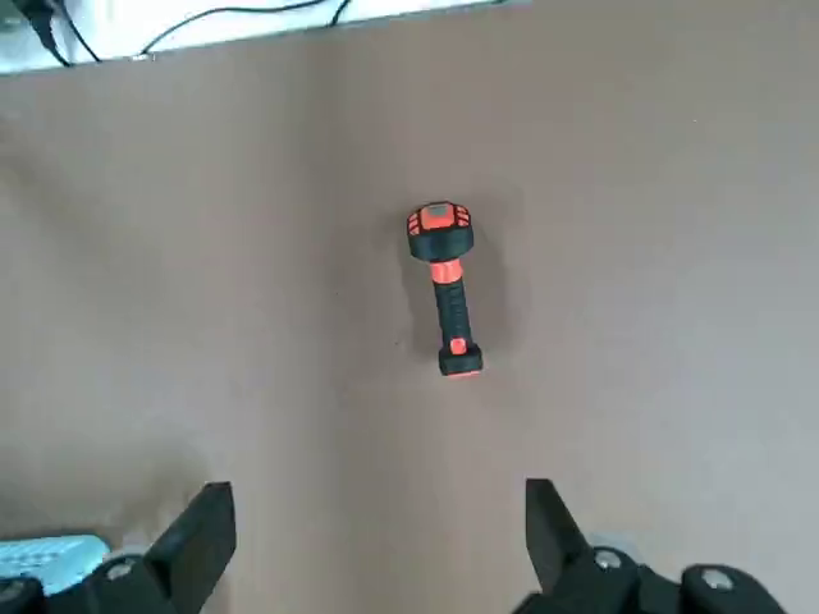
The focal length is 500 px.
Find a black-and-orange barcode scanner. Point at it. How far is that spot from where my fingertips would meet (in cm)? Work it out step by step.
Where the fingertips would meet: at (384, 482), depth ≈ 15.6 cm
Black-and-orange barcode scanner: at (439, 227), depth ≈ 51.2 cm
Forward = object depth - fingertip depth = 51.2 - 15.6 = 35.6 cm
Right of the fingertips ≈ 3.8 cm
Down from the fingertips ≈ -13.9 cm
Straight-line distance = sqrt(forward^2 + right^2 + down^2) = sqrt(35.6^2 + 3.8^2 + (-13.9)^2) = 38.4 cm
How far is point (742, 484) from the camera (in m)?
0.581
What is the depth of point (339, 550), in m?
0.623
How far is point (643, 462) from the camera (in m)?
0.587
